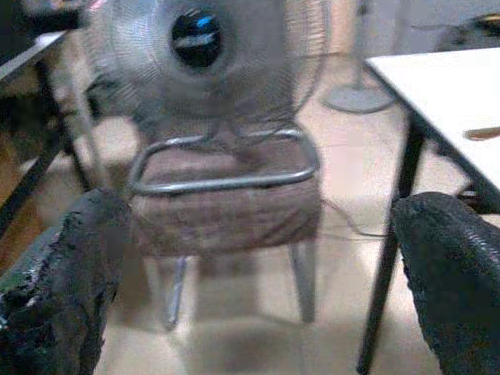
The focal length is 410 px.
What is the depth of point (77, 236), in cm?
7.4
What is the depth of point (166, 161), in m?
0.90
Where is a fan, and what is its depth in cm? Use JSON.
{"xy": [207, 29], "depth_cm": 66.4}
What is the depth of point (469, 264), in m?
0.07
